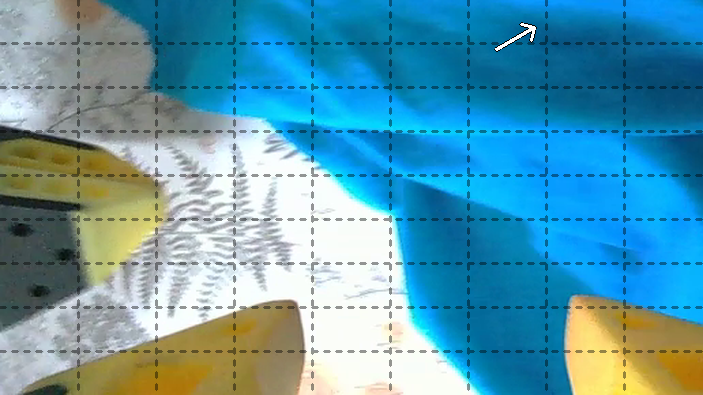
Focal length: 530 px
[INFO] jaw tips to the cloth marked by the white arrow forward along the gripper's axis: 6.7 centimeters.
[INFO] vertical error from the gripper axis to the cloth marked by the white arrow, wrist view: Up by 3.5 centimeters.
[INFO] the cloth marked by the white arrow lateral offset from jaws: Right by 2.7 centimeters.
